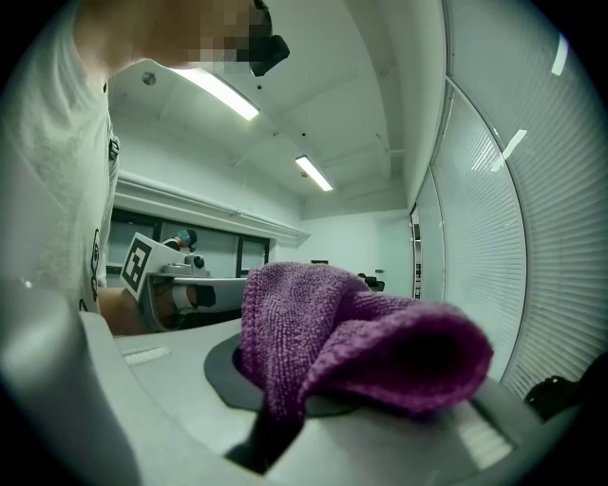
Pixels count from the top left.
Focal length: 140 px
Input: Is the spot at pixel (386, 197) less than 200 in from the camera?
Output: yep
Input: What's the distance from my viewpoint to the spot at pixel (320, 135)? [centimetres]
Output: 225.2
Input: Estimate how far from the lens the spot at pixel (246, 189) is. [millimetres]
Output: 2916
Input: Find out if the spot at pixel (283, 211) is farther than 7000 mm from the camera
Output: nope
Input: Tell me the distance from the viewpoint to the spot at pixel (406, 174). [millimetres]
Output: 2596
